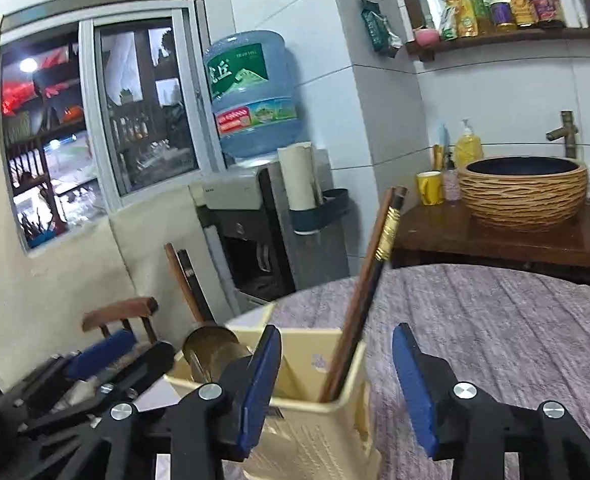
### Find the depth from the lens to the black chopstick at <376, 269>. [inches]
7.3in

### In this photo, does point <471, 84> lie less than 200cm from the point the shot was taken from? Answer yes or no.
Yes

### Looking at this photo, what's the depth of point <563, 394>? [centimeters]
20.6cm

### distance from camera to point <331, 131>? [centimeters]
89.9cm

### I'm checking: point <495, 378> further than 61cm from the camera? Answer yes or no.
No

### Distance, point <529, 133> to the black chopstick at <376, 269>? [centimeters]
98.8cm

